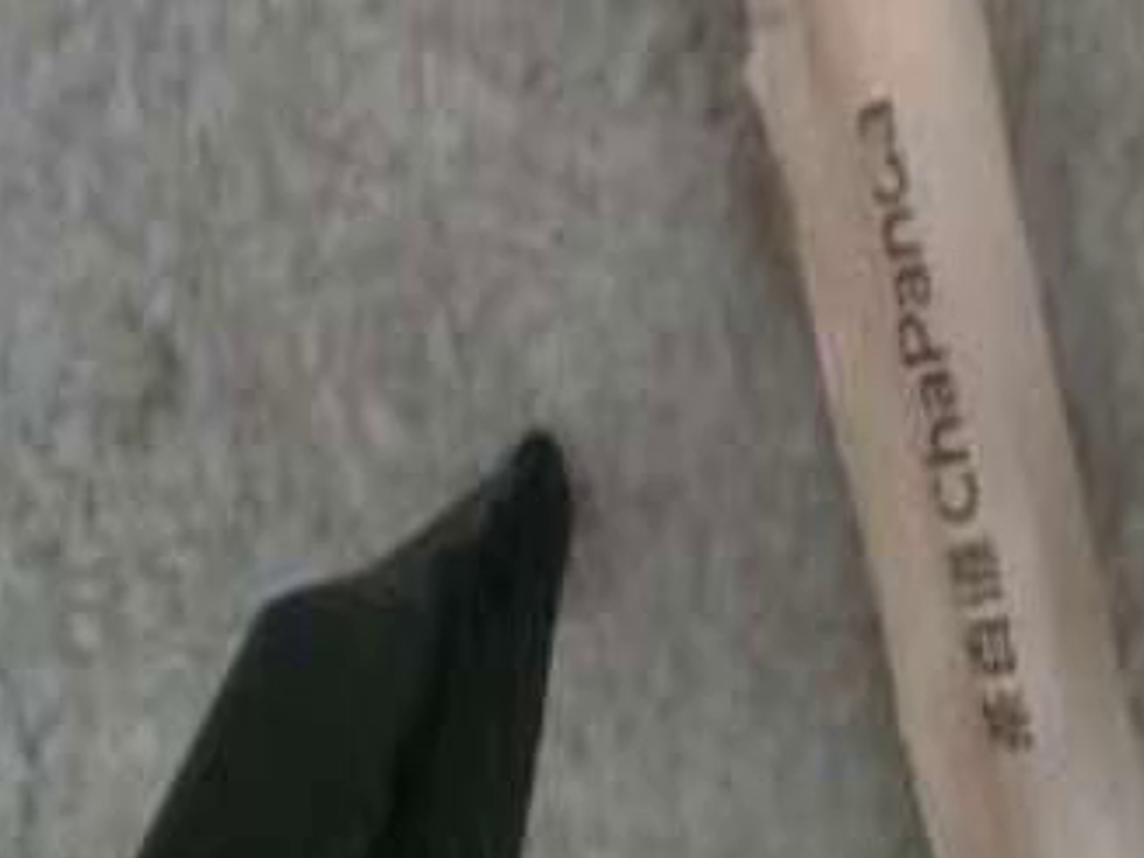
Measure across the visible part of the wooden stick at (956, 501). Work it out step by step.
Physical size ≈ 1.6 cm
Edge pixels: (857, 525), (1078, 473)
Apparent size = √((1078 − 857)² + (525 − 473)²) = 227 px
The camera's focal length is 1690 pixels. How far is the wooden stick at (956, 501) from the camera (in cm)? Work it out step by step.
Distance from the camera = focal length × physical size ÷ apparent size = 1690 × 1.6 ÷ 227 = 11.9 cm
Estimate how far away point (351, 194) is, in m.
0.122
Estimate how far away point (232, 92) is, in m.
0.119
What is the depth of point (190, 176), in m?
0.120
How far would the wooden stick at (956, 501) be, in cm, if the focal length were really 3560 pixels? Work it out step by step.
Distance from the camera = focal length × physical size ÷ apparent size = 3560 × 1.6 ÷ 227 = 25.1 cm
